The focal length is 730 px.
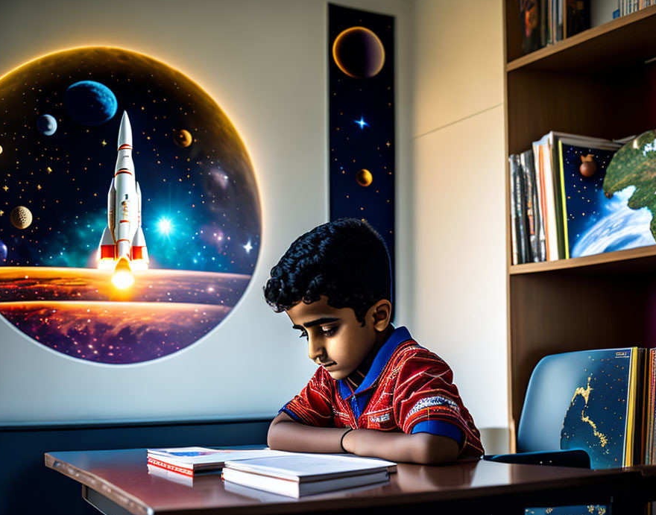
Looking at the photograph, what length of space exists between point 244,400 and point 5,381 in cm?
78

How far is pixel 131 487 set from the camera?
0.89 meters

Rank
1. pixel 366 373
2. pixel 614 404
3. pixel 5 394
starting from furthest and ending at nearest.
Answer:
pixel 5 394, pixel 614 404, pixel 366 373

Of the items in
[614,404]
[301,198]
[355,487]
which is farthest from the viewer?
[301,198]

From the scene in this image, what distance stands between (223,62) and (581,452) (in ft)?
6.07

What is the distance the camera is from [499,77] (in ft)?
8.20

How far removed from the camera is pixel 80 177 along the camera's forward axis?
2.40 metres

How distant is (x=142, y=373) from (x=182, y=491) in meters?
1.65

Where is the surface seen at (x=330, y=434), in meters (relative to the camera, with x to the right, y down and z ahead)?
(0.00, 0.31, 1.27)

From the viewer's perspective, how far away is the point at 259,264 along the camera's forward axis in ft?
8.69

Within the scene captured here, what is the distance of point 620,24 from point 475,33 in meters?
0.87

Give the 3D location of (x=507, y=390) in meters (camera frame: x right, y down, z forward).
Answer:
(0.54, 0.40, 2.22)

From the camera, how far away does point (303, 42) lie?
2.82 m

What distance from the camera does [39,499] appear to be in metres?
2.07

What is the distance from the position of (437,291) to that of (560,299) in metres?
0.69

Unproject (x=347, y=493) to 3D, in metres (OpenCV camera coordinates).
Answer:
(0.02, 0.26, 0.82)

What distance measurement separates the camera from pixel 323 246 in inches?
55.0

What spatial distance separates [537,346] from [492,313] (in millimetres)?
413

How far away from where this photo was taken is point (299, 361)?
270cm

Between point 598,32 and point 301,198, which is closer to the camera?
point 598,32

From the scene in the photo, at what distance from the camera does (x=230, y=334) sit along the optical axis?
102 inches

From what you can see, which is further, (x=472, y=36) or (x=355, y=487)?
(x=472, y=36)

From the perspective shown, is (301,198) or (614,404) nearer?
(614,404)
